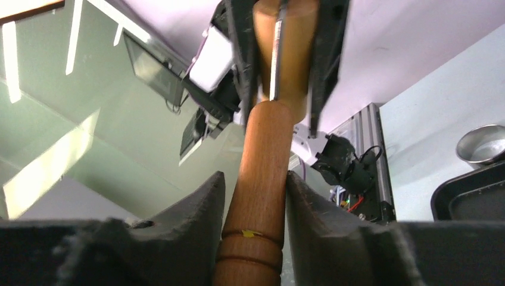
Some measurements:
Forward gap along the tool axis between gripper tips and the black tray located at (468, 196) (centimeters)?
10.0 centimeters or so.
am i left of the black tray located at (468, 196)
yep
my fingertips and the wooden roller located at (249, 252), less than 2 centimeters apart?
nope
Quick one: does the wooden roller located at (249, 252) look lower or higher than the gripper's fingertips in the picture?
In the picture, the wooden roller located at (249, 252) appears lower than the gripper's fingertips.
